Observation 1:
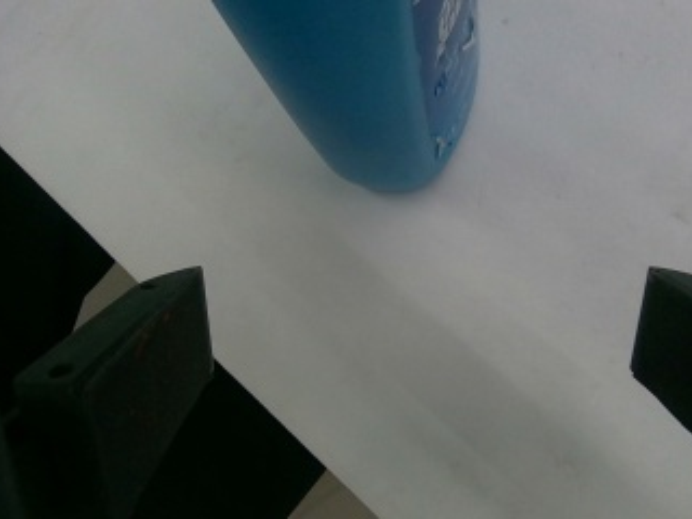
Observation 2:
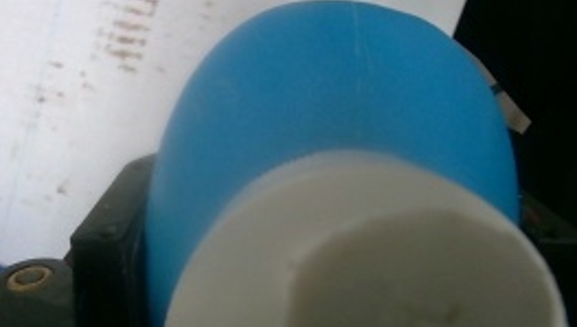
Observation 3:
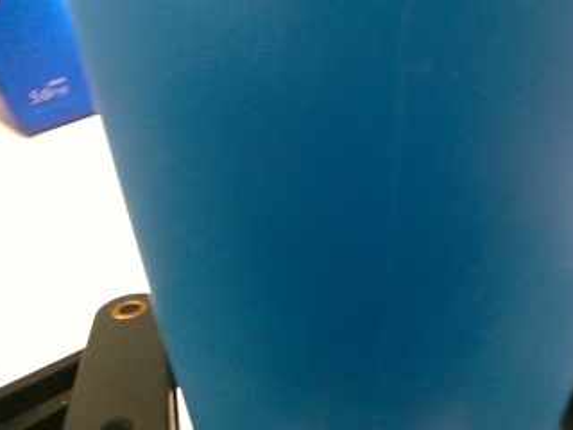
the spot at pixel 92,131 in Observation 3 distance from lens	0.37 m
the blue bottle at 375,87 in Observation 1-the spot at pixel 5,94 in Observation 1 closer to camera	the blue bottle at 375,87 in Observation 1
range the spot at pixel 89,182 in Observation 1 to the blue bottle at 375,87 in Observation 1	0.15 m
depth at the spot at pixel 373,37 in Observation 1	0.08 m
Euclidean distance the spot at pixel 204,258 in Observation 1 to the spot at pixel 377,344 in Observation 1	0.07 m
